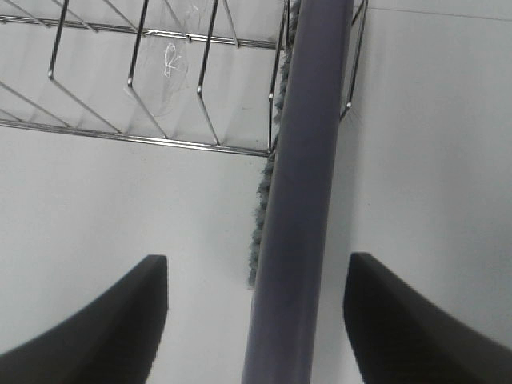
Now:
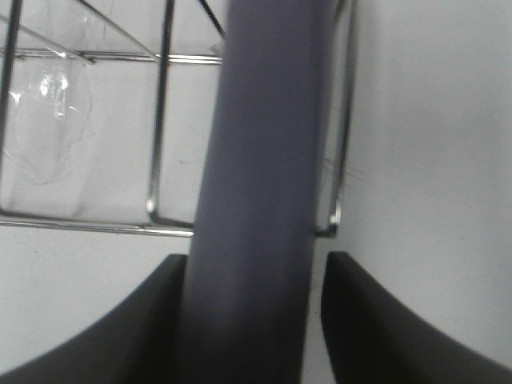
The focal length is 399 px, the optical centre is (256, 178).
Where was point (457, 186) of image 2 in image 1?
[416, 134]
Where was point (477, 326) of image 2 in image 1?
[422, 220]
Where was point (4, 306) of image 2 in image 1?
[122, 192]
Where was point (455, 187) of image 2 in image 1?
[415, 135]
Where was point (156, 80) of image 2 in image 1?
[230, 56]
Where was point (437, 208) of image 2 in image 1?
[403, 147]
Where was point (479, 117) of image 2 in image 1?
[433, 93]
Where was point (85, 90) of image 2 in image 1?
[184, 58]
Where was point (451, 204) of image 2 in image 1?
[412, 145]
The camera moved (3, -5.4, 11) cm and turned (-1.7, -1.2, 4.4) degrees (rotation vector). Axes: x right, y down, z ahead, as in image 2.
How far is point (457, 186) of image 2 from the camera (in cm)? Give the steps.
Same point in image 1: (416, 134)
Lens distortion: small
Corrected for the turn = (416, 134) rotated by (1.7, 1.2, -4.4) degrees = (422, 109)
Parallax in y = 109 - 186 = -77 px
Pixels from centre = 109 - 178 = -69 px
Depth = (focal length * move down - pixels from centre * move ahead) / parallax = (399 * (-5.4) - (-69) * 11) / (-77) = (-2154.6 - (-759)) / (-77) = -1395.6 / (-77) = 18.1 cm
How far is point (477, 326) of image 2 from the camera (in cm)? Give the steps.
Same point in image 1: (422, 220)
Lens distortion: small
Corrected for the turn = (422, 220) rotated by (1.7, 1.2, -4.4) degrees = (434, 195)
Parallax in y = 195 - 326 = -131 px
Pixels from centre = 195 - 178 = 17 px
Depth = (focal length * move down - pixels from centre * move ahead) / parallax = (399 * (-5.4) - 17 * 11) / (-131) = (-2154.6 - 187) / (-131) = -2341.6 / (-131) = 17.9 cm
